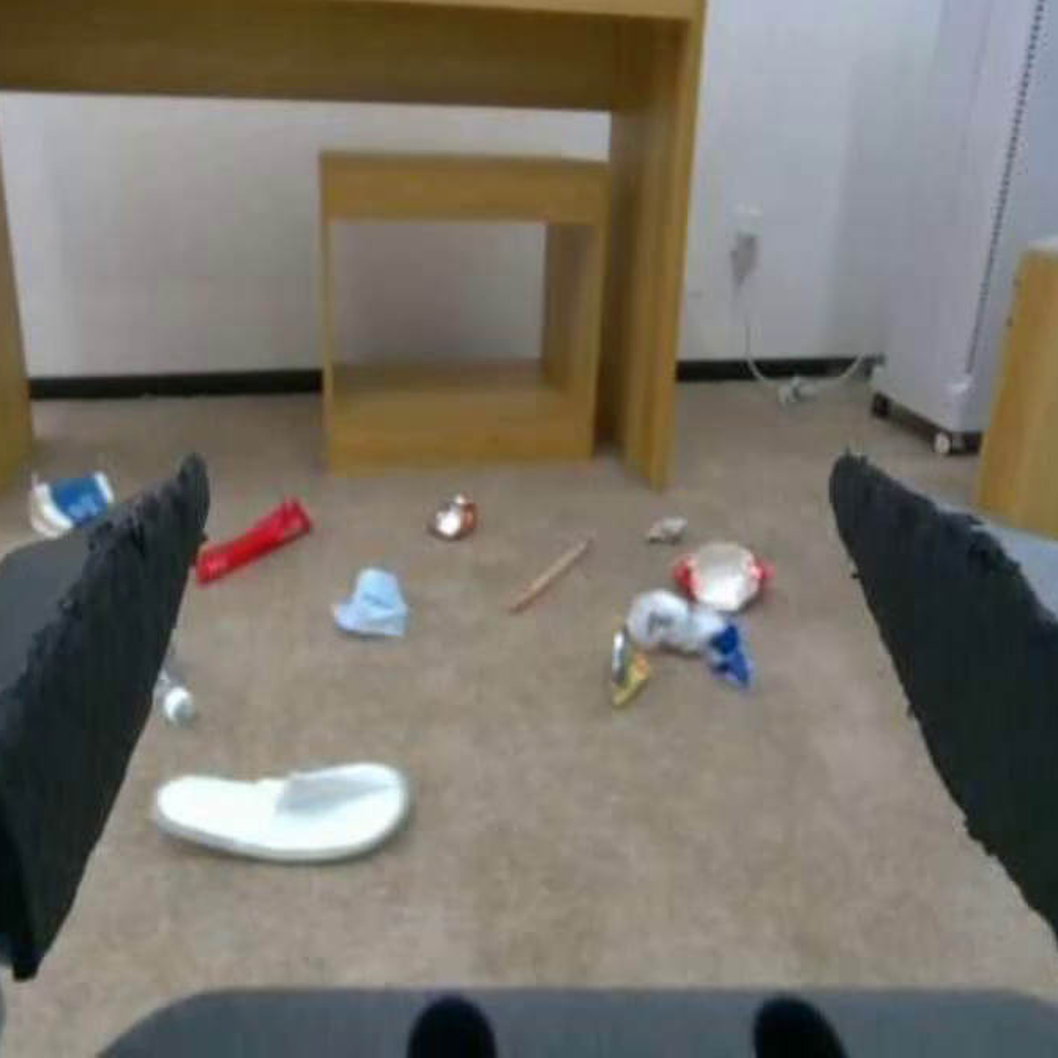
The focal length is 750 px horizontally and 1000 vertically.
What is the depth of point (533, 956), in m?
0.683
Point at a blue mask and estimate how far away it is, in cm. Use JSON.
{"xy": [372, 604], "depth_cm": 108.5}
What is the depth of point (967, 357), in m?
1.696
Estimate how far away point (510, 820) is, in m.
0.813
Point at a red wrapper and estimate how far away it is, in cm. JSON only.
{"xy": [253, 540], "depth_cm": 125.6}
